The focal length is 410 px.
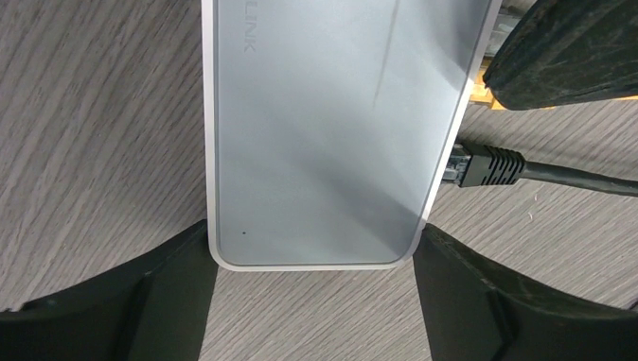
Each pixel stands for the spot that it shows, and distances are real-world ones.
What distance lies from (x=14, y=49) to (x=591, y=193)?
208 mm

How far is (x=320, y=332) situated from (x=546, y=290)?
5.28 inches

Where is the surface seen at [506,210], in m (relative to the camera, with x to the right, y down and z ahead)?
(0.078, 0.012, 0.168)

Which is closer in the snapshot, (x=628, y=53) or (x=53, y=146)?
(x=628, y=53)

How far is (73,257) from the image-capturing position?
150 millimetres

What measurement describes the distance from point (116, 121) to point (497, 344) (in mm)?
116

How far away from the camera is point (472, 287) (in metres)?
0.09

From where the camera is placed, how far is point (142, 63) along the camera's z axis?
11.4cm

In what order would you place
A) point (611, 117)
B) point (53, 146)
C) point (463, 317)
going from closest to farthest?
1. point (463, 317)
2. point (53, 146)
3. point (611, 117)

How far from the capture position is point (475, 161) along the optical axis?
0.13m

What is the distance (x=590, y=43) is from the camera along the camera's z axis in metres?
0.07

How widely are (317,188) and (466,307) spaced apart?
50 millimetres

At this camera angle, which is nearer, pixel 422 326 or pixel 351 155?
pixel 351 155

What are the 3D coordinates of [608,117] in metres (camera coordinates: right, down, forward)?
(0.106, -0.023, 0.148)

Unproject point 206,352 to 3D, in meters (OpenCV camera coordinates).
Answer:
(-0.053, 0.082, 0.195)

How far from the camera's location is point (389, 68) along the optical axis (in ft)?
0.33

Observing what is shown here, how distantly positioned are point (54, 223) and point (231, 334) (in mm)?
90

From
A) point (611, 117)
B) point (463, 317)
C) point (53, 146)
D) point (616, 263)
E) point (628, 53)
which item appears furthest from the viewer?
point (616, 263)

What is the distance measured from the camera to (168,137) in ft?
0.42

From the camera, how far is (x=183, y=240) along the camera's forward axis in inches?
4.66

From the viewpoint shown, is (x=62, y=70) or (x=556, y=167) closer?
(x=62, y=70)

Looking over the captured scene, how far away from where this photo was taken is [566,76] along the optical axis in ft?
0.27
